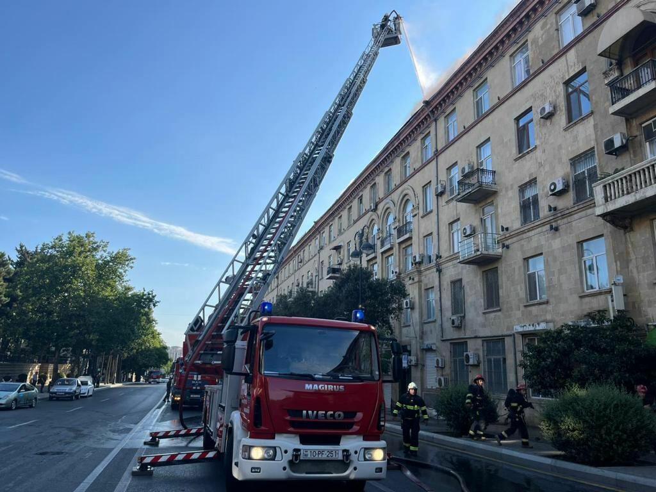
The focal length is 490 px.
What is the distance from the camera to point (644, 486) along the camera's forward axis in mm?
7840

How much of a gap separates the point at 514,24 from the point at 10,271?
54.1m

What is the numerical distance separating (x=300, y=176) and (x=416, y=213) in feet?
38.4

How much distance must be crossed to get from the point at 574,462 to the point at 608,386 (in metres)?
1.76

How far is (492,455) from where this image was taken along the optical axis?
1150 cm

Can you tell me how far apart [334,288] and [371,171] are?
13.0 meters

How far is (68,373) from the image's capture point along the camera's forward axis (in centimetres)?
5747

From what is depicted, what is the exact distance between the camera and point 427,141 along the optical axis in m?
28.2

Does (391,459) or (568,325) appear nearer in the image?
(391,459)

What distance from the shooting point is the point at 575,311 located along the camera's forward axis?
53.2 ft

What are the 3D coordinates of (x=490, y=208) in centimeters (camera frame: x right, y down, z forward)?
(725, -167, 2166)

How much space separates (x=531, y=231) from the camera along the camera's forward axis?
61.5 ft

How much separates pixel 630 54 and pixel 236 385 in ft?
51.3

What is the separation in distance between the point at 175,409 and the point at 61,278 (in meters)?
27.7

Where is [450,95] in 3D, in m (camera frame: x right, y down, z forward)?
(6.51, -7.97, 25.77)

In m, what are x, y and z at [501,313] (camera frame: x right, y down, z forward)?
(7.12, 2.78, 19.94)

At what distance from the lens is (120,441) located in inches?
486

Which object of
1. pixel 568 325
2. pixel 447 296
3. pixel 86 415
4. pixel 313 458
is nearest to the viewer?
pixel 313 458

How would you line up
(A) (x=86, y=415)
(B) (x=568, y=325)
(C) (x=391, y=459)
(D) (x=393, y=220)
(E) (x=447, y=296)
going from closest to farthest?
(C) (x=391, y=459) → (B) (x=568, y=325) → (A) (x=86, y=415) → (E) (x=447, y=296) → (D) (x=393, y=220)

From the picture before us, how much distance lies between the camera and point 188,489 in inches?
287

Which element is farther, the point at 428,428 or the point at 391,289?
the point at 391,289

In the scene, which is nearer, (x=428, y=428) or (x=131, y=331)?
(x=428, y=428)

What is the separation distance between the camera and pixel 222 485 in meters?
7.61
